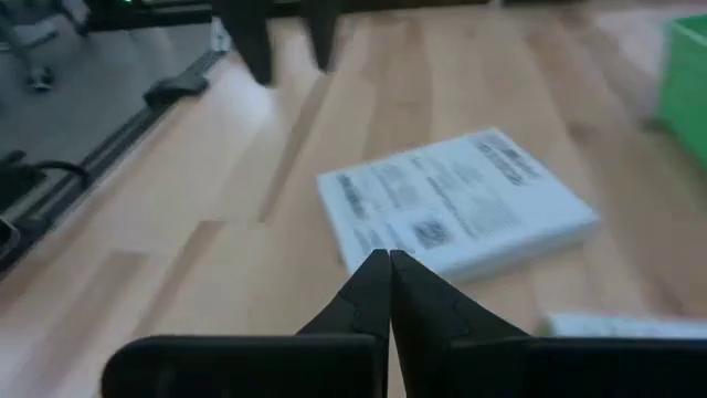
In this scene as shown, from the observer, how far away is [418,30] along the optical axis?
40.6 centimetres

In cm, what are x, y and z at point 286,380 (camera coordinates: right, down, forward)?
(-0.7, 1.8, 3.7)

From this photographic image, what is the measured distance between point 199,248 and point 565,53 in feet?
1.12

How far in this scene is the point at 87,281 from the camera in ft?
0.61

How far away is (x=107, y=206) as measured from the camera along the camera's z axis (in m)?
0.23

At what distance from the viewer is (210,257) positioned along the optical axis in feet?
0.63

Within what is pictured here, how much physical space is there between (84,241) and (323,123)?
0.571 feet

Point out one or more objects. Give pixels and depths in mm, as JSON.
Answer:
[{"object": "white box", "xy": [464, 216], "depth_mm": 177}]

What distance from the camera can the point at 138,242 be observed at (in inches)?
8.07

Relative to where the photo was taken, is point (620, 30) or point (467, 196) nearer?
point (467, 196)

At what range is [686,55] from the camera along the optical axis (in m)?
0.20

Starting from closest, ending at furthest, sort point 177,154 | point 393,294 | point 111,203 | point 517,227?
point 393,294
point 517,227
point 111,203
point 177,154

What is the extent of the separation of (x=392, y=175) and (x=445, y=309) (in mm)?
142

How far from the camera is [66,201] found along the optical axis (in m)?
0.24

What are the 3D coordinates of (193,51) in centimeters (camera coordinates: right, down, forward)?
(-19.4, -18.2, 43.3)

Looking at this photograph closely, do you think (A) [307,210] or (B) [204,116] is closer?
(A) [307,210]

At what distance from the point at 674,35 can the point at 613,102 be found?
0.06m

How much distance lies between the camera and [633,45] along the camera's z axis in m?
0.32
